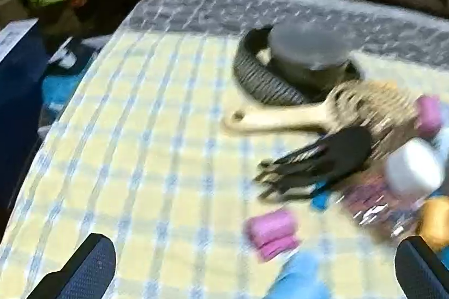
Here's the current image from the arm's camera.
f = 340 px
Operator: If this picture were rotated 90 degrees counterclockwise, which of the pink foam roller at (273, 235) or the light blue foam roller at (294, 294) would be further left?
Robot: the pink foam roller
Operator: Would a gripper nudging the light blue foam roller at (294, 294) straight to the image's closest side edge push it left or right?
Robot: right
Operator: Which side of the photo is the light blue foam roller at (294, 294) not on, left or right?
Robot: left
